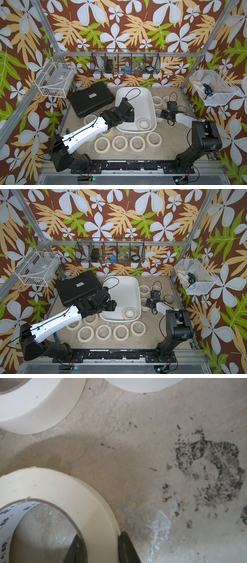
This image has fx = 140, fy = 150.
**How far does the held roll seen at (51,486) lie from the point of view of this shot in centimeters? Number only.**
8.8

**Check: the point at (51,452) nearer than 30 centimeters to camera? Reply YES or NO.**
YES.

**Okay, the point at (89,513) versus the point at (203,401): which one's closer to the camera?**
point at (89,513)

